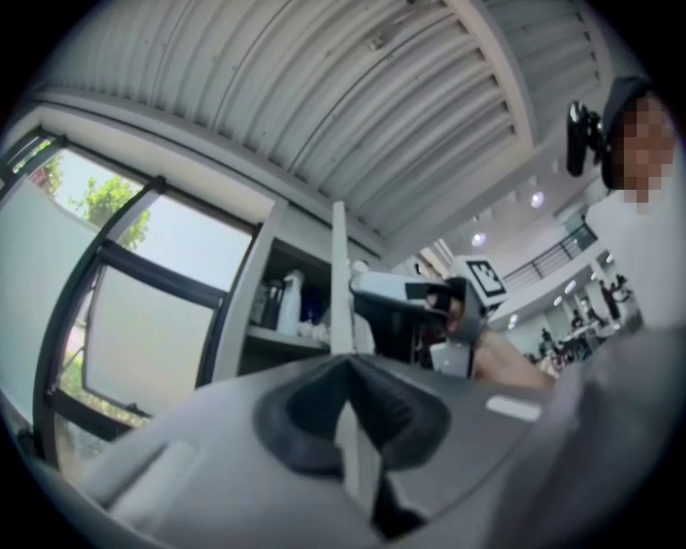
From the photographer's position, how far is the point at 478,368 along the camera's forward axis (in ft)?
0.437

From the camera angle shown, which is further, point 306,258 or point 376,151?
point 376,151

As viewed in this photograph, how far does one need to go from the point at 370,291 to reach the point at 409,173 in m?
1.492

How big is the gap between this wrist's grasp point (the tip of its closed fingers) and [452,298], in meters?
0.119

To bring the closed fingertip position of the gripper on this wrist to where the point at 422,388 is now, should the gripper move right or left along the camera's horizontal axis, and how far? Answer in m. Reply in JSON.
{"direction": "right", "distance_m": 0.026}

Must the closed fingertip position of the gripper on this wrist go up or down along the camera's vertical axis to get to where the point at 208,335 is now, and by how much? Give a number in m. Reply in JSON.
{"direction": "down", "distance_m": 0.265}

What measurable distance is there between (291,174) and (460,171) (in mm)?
1520

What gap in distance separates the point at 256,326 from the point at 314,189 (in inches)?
51.86

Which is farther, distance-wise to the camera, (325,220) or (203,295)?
(325,220)

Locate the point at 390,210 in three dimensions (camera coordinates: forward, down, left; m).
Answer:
(1.520, -0.654, -0.464)

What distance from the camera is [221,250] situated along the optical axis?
3.155 ft

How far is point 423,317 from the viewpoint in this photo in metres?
0.155

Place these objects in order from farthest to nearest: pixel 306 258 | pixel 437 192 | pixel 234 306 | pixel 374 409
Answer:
pixel 437 192 → pixel 306 258 → pixel 234 306 → pixel 374 409

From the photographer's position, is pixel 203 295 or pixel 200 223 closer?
pixel 203 295

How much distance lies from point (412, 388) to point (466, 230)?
20.792 feet

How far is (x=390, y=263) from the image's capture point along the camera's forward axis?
178.9 cm

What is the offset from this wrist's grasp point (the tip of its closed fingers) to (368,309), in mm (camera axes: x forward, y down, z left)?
(74, -14, -20)

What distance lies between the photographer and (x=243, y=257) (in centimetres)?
100.5

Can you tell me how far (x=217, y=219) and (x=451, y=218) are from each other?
199.1 centimetres

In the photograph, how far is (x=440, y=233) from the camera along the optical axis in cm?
142.6

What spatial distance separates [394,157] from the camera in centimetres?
109.7

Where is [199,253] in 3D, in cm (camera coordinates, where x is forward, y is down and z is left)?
(84.5, -14.6, 94.7)

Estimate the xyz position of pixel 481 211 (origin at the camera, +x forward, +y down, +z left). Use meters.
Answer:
(1.190, -0.604, -1.293)

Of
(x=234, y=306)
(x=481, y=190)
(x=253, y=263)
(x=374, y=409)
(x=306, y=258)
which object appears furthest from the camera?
(x=481, y=190)

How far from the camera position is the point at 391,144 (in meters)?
1.008

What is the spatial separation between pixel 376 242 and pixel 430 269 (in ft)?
14.473

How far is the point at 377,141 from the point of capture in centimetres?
100.0
